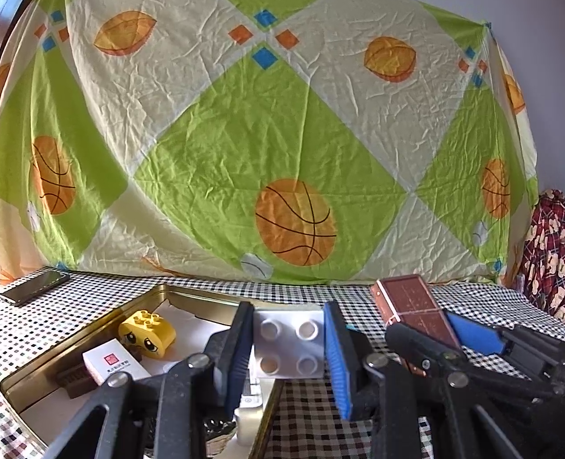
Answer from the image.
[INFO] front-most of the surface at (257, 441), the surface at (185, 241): The surface at (257, 441).
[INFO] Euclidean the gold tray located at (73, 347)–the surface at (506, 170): 93.8 centimeters.
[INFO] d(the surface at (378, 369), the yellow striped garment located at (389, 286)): Not in the image.
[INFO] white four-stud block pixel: (288, 339)
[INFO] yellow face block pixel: (146, 331)
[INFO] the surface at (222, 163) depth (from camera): 46.2 centimeters.
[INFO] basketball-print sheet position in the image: (272, 135)
